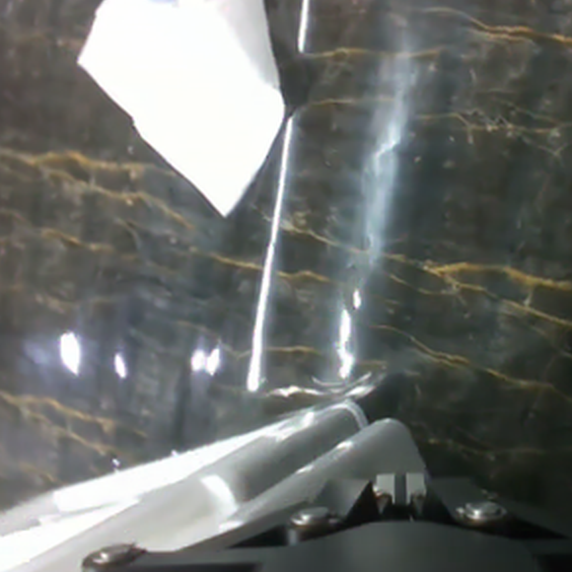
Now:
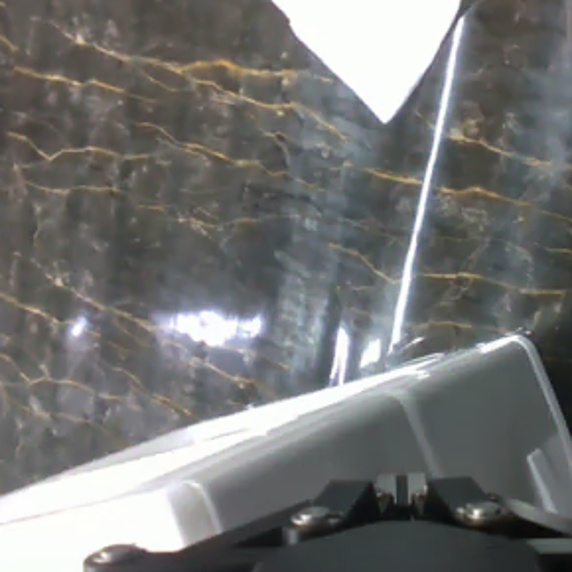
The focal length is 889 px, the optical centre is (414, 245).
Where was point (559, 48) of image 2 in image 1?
[370, 153]
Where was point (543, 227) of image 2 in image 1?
[365, 307]
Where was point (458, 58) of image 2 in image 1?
[287, 159]
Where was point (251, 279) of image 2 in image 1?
[107, 353]
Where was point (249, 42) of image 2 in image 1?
[98, 137]
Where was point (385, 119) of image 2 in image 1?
[225, 210]
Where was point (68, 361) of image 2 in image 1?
out of view
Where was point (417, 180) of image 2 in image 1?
[255, 264]
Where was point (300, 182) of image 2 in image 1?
[151, 265]
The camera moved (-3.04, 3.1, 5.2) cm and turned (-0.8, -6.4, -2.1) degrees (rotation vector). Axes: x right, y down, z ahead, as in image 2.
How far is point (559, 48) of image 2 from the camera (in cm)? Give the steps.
Same point in image 1: (370, 153)
Lens distortion: small
With the camera's turn undone = (370, 153) rotated by (0.8, 6.4, 2.1) degrees = (473, 141)
Parallax in y = 141 - 48 = 93 px
Pixels from centre = 141 - 245 = -104 px
Depth = (focal length * move down - pixels from centre * move ahead) / parallax = (889 * 3.1 - (-104) * 5.2) / 93 = (2755.9 - (-540.8)) / 93 = 3296.7 / 93 = 35.4 cm
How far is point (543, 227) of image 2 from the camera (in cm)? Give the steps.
Same point in image 1: (365, 307)
Lens distortion: small
With the camera's turn undone = (365, 307) rotated by (0.8, 6.4, 2.1) degrees = (462, 295)
Parallax in x = 462 - 543 = -81 px
Pixels from centre = 462 - 414 = 48 px
Depth = (focal length * move right - pixels from centre * move ahead) / parallax = (889 * (-3.04) - 48 * 5.2) / (-81) = (-2702.56 - 249.6) / (-81) = -2952.16 / (-81) = 36.4 cm
